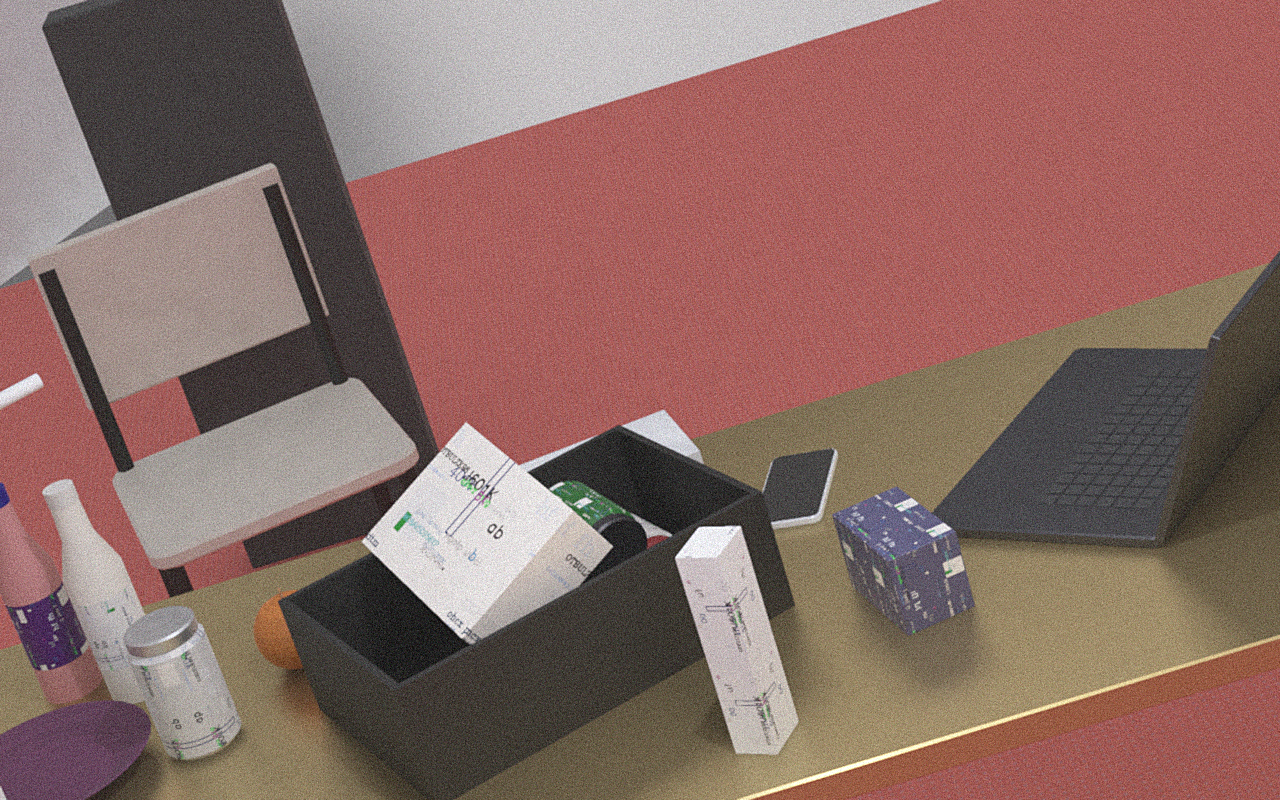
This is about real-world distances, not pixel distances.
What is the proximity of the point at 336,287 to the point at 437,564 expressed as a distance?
7.824 feet

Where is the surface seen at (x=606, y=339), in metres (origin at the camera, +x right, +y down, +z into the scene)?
(-0.071, -0.128, 5.290)

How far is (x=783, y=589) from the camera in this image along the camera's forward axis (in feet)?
7.451

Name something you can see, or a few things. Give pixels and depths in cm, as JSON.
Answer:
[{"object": "box", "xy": [737, 639], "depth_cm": 202.3}]

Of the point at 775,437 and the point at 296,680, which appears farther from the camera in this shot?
the point at 775,437

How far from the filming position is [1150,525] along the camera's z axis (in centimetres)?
220.9

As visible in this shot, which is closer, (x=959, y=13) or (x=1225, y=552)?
(x=1225, y=552)

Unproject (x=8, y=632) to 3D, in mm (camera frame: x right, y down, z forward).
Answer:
(-1207, 444, 4799)

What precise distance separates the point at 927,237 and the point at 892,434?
280.9 centimetres

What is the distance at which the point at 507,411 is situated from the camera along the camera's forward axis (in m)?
5.090

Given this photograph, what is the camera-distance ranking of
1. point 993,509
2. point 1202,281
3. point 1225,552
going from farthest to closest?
point 1202,281 > point 993,509 > point 1225,552

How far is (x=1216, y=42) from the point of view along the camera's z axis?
19.341 feet

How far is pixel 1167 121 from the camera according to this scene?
5522 mm

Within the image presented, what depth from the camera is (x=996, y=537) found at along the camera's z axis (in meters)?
2.284

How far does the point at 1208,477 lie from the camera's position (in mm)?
2253

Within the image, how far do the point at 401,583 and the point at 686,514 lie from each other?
0.909ft

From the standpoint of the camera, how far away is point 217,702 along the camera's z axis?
2.323m

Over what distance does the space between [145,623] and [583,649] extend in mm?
434
